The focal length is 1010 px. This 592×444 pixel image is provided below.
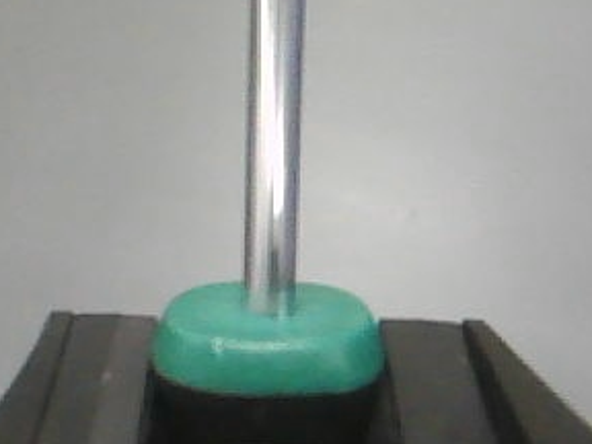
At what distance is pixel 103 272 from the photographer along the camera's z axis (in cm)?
144.0

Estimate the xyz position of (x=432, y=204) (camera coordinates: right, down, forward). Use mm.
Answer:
(203, -27, 1532)

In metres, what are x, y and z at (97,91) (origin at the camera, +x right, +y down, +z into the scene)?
(-0.325, -0.214, 1.656)

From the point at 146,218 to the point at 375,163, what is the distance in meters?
0.36

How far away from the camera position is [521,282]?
145.3cm

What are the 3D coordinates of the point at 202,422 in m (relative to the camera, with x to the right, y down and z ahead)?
(-0.010, 0.020, 0.107)

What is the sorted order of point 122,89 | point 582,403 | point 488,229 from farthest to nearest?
1. point 122,89
2. point 488,229
3. point 582,403

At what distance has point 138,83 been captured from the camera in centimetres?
167.2

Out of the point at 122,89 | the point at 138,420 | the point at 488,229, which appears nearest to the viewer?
the point at 138,420

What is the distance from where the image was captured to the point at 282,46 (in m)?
0.11

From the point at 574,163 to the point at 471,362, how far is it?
1540mm

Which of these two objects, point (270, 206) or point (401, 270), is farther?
point (401, 270)

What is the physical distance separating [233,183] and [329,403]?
1443mm

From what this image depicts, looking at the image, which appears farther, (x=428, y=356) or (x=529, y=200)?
(x=529, y=200)

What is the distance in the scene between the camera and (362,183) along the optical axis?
155.3cm

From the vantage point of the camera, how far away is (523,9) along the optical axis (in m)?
1.81

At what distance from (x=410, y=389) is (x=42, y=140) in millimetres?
1541

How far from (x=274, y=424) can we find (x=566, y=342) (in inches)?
52.96

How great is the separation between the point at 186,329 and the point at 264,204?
0.01 m

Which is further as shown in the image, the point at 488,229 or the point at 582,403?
the point at 488,229

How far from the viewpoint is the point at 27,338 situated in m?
1.37

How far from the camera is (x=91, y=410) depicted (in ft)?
0.33

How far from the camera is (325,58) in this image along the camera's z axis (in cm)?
171.9
